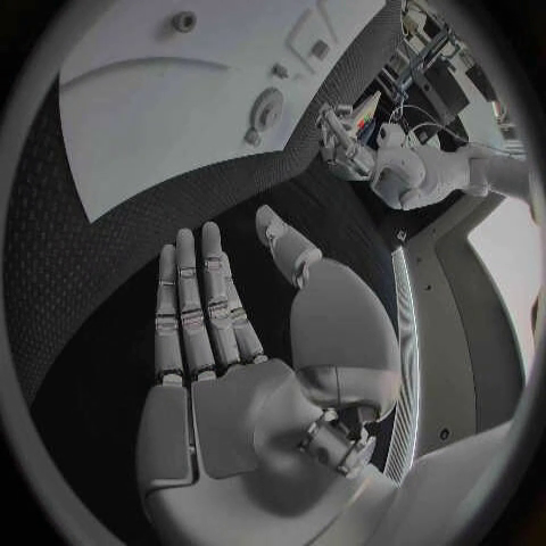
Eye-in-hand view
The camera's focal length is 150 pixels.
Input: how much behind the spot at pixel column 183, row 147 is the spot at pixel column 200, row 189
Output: 88 mm
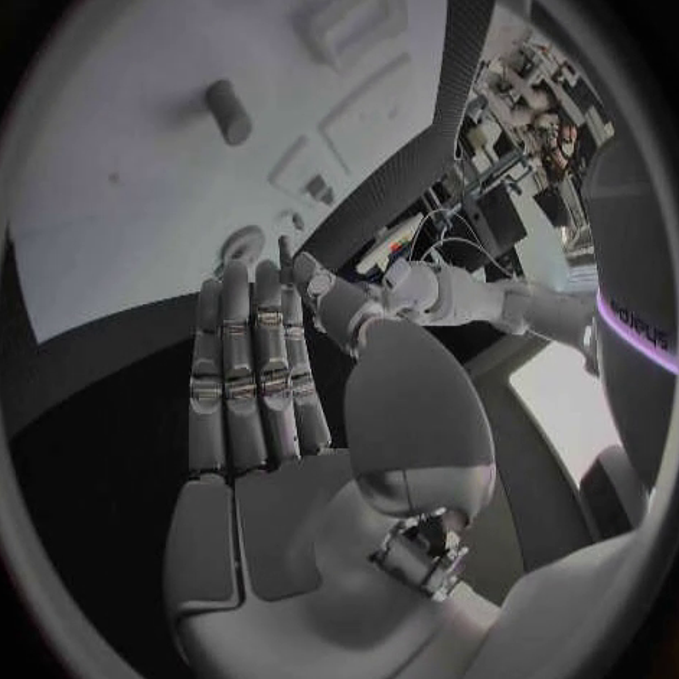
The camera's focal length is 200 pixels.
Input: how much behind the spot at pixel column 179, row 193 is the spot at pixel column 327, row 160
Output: 90 mm
